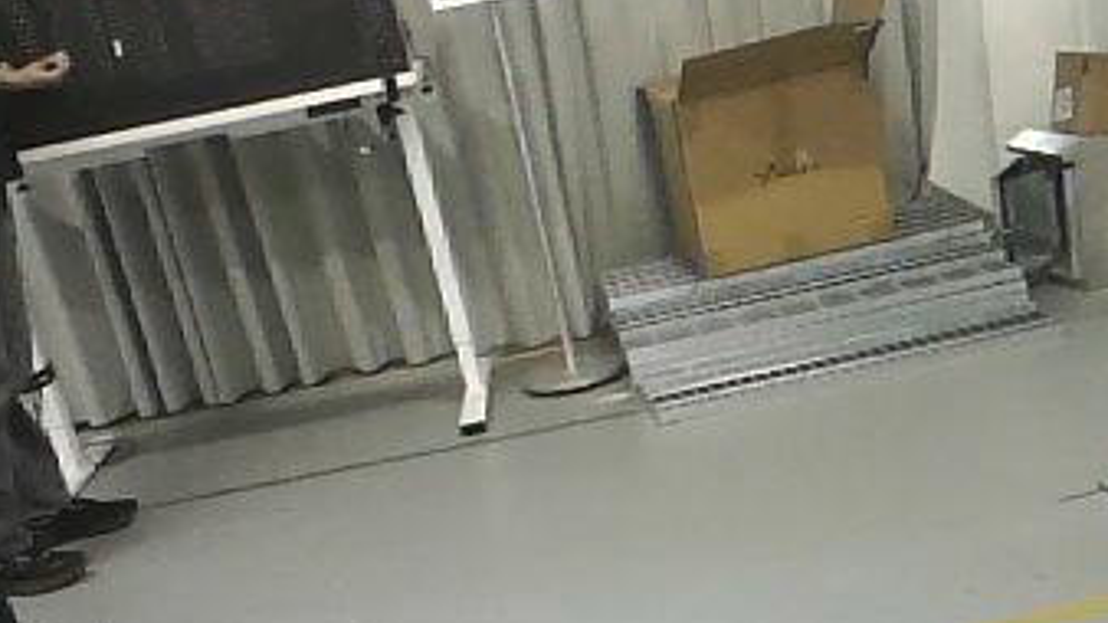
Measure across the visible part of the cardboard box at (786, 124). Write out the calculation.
Physical size ≈ 52.2 cm
Opposite edges: (769, 42), (814, 253)
Size in the image = √((814 - 769)² + (253 - 42)²) = 216 px
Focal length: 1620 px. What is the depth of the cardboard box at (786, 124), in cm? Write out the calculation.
Depth = focal length · physical size / size in the image = 1620 · 52.2 / 216 = 391.5 cm
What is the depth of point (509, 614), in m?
2.71
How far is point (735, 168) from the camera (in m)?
3.86
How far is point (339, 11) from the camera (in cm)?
353.7
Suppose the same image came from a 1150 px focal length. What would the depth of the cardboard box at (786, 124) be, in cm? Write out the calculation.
Depth = focal length · physical size / size in the image = 1150 · 52.2 / 216 = 277.9 cm
